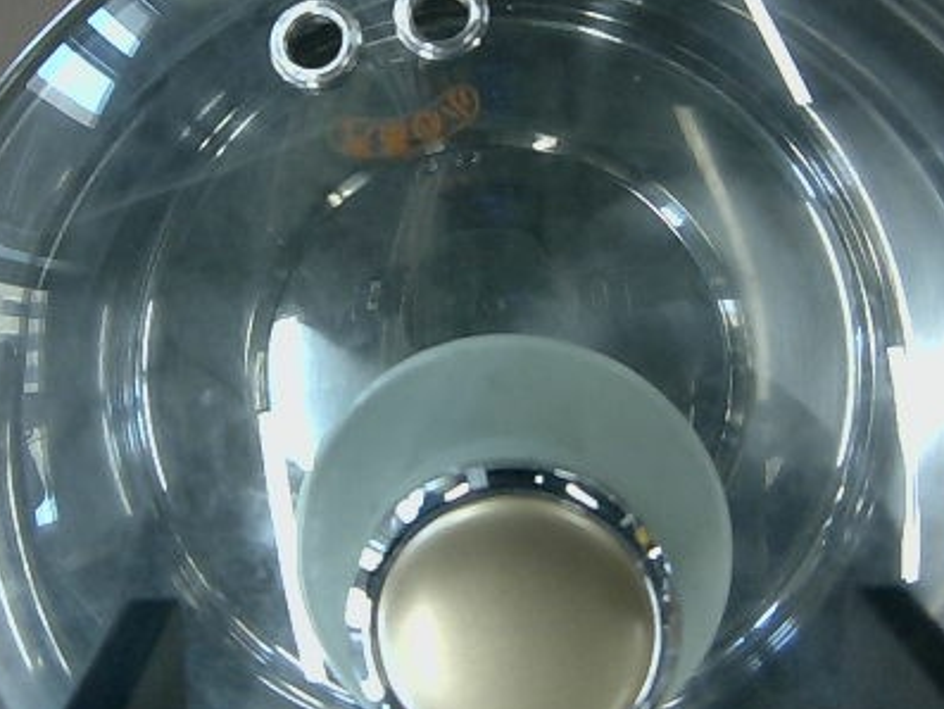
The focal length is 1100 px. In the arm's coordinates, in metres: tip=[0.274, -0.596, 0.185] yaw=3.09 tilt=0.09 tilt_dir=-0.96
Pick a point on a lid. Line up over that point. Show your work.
Lid: at (838, 262)
Going straight down, the gripper lands at: (507, 615)
Gap right in the image ~ 0.079 m
Gap up in the image ~ 0.042 m
Image right, in the arm's axes = (cos(yaw), sin(yaw)) = (cos(3.09), sin(3.09)) = (-0.999, 0.052)
Image up, in the arm's axes = (-sin(yaw), cos(yaw)) = (-0.052, -0.999)
Move = gap right * image right + gap up * image up = 0.079 * (-0.999, 0.052) + 0.042 * (-0.052, -0.999) = (-0.081, -0.038) m
Target = tip + move = (0.274, -0.596) + (-0.081, -0.038) = (0.193, -0.634) m
Length of the move = sqrt((-0.081)**2 + (-0.038)**2) = 0.089 m
Already lined up (within 0.02 m)? 0.089 >= 0.02, so no
